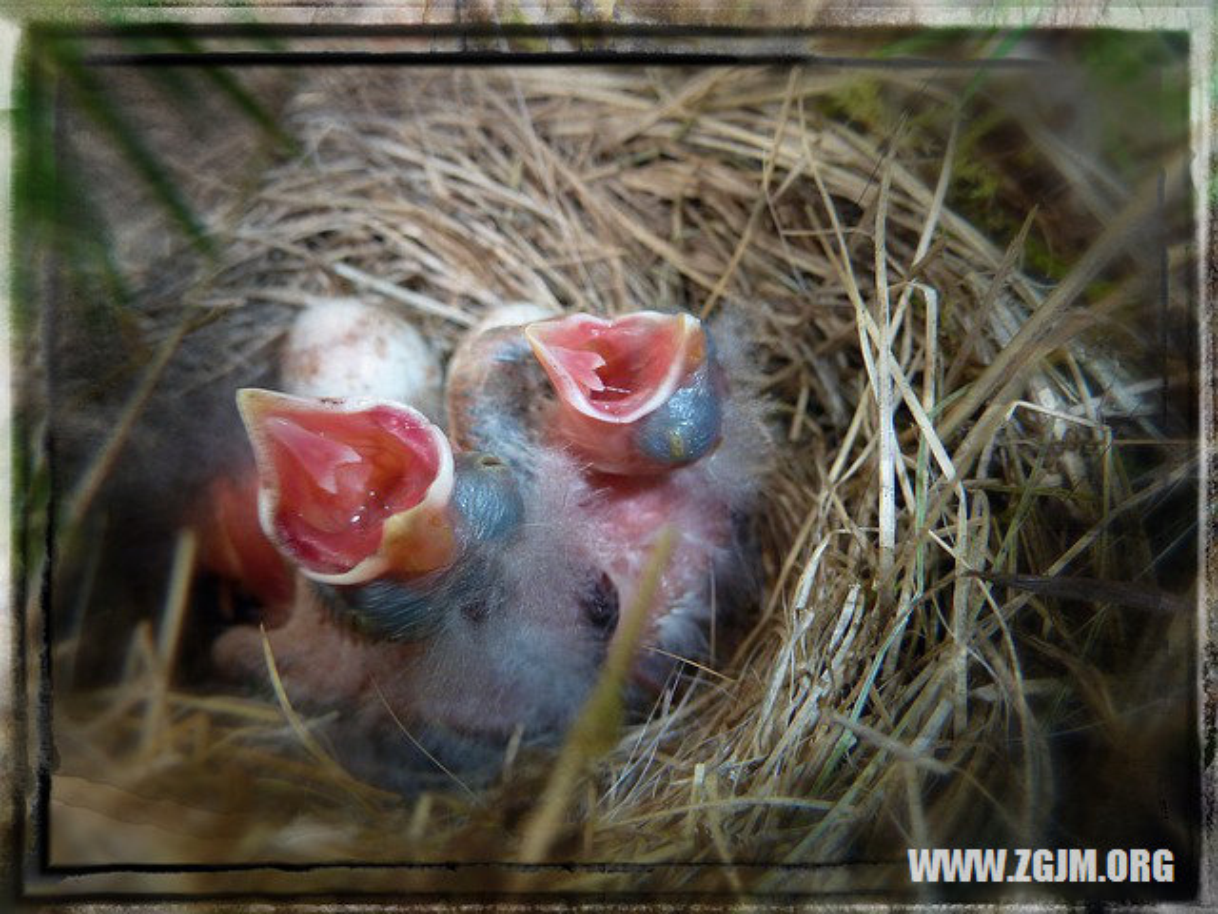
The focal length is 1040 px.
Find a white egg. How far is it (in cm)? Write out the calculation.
Pixel: (360, 357)
Edge pixels: (288, 337), (442, 377)
Apparent size = √((442 - 288)² + (377 - 337)²) = 159 px
Actual size ≈ 1.6 cm
Depth = focal length · actual size / apparent size = 1040 · 1.6 / 159 = 10.5 cm
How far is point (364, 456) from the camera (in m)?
0.083
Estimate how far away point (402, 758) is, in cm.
9.8
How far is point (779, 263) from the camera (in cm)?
10.9
